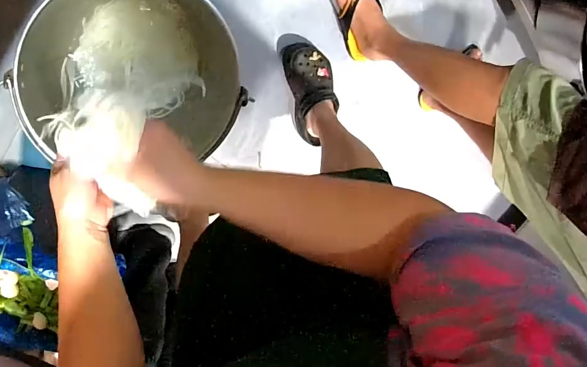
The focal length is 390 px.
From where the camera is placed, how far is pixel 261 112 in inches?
36.91

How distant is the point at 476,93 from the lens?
587 mm

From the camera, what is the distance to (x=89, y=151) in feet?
1.097

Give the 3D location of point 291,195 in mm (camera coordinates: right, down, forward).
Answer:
(-1, 10, 346)

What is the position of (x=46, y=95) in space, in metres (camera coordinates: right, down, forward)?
(-0.438, -0.162, 0.587)

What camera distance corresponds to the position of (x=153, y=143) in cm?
33.9

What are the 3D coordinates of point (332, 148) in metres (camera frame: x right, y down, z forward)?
(0.082, -0.070, 0.811)

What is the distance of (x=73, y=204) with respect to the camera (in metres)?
0.348

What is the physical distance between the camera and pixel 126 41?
26.12 inches

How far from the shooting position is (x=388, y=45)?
800 mm

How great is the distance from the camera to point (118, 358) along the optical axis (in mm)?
337

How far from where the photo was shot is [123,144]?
0.326m
